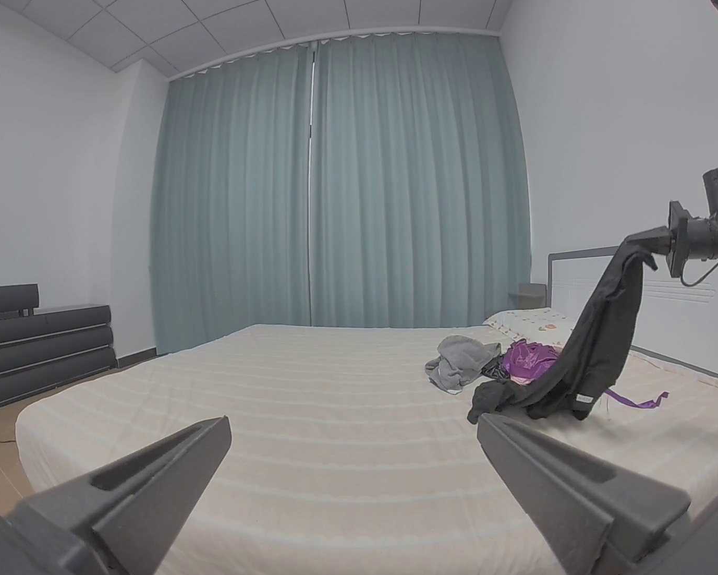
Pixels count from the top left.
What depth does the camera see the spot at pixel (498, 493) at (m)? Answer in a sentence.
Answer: The depth of the spot at pixel (498, 493) is 0.32 meters.
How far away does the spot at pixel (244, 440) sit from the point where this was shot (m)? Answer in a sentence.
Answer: From the viewpoint of this photo, the spot at pixel (244, 440) is 0.47 meters away.
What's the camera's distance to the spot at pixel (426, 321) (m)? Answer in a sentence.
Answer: The spot at pixel (426, 321) is at a depth of 1.94 meters.
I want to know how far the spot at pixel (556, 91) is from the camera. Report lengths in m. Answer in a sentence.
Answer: The distance between the camera and the spot at pixel (556, 91) comes out to 1.20 meters.
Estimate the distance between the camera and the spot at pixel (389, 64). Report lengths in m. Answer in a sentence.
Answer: The spot at pixel (389, 64) is at a depth of 1.86 meters.
